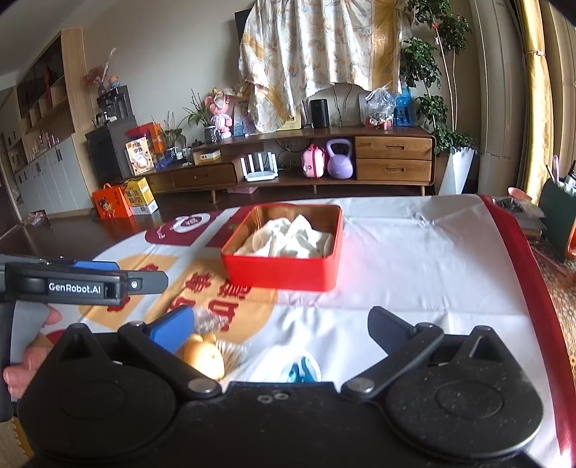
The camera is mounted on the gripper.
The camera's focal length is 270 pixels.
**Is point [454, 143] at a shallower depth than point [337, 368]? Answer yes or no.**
no

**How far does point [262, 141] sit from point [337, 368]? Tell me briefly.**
approx 1.62 m

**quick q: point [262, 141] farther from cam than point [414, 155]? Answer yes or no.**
yes

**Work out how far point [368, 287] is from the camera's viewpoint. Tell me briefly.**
Close to 0.39 m.

